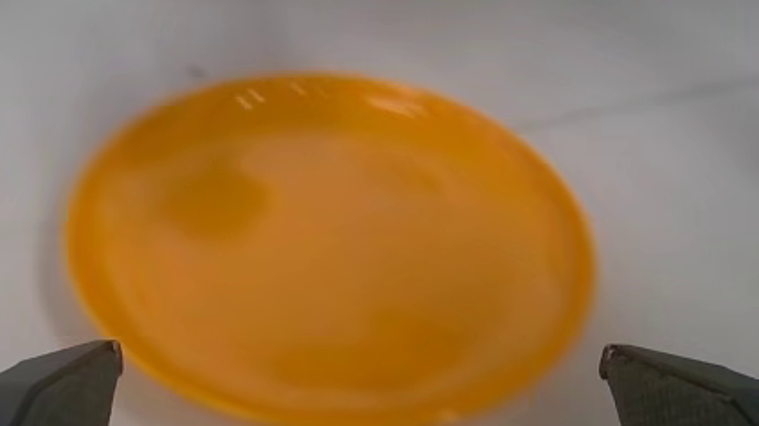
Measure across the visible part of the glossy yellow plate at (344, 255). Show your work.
Real size ≈ 19.4 cm
Opposite edges: (69, 255), (592, 255)
Apparent size = 592 - 69 = 523 px
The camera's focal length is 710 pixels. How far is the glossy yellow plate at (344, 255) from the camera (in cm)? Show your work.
Depth = focal length * real size / apparent size = 710 * 19.4 / 523 = 26.3 cm
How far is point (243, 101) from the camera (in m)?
0.334
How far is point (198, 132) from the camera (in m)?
0.325
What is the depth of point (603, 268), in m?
0.290
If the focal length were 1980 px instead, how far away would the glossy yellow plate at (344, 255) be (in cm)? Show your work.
Depth = focal length * real size / apparent size = 1980 * 19.4 / 523 = 73.4 cm
